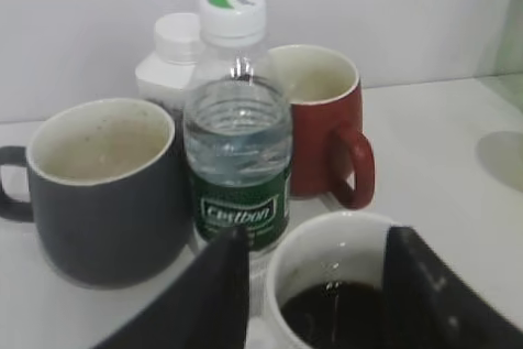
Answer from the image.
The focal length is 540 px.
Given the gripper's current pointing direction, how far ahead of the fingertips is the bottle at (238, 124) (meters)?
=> Approx. 0.156 m
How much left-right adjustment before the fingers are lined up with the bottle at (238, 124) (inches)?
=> 1.4 in left
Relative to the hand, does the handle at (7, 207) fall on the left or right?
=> Left
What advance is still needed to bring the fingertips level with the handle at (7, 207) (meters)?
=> Approx. 0.194 m
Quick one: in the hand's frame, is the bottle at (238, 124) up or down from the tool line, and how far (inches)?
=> 1.0 in down
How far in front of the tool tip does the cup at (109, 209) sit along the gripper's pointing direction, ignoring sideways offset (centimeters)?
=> Approx. 14.8 cm
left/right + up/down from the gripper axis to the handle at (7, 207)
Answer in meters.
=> 0.187 m left, 0.095 m down
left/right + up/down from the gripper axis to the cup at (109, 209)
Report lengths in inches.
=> 4.2 in left, 2.8 in down
